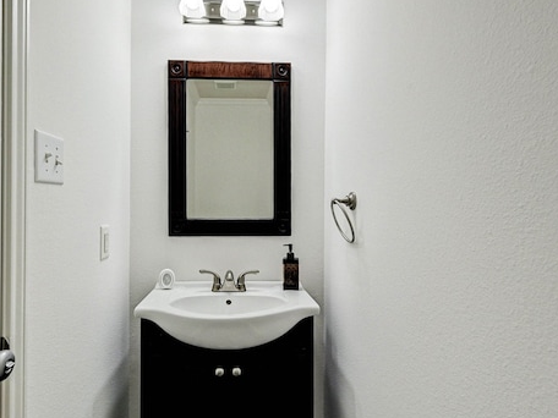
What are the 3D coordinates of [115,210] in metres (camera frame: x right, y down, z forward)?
(-0.62, 0.01, 1.47)

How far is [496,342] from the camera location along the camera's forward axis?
1.95 ft

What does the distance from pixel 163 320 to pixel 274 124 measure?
0.93 m

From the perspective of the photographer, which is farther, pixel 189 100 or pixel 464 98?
pixel 189 100

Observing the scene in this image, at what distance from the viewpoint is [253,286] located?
1.69m

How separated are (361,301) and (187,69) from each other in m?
1.20

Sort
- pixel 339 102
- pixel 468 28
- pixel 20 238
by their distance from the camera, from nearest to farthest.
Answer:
pixel 468 28 → pixel 20 238 → pixel 339 102

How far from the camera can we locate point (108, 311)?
1.41m

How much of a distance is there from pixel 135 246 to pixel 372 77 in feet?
3.92

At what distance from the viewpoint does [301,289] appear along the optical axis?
1680 millimetres

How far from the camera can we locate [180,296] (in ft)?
5.07

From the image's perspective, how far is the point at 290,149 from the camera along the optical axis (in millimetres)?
1735

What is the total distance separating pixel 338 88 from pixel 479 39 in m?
0.92

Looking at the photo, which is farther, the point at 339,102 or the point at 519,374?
the point at 339,102

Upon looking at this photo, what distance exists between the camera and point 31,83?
812mm

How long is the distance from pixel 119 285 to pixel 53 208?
69 cm

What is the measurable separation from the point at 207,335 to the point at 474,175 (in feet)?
3.29

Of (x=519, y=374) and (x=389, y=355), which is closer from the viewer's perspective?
(x=519, y=374)

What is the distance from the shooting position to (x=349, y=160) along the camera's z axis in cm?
137

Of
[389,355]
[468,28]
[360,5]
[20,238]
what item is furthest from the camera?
[360,5]

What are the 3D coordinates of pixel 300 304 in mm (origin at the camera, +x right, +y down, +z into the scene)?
(75, 340, 1400)

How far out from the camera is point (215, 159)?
171cm

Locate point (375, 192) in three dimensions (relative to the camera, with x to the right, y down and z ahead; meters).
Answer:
(0.27, -0.05, 1.10)
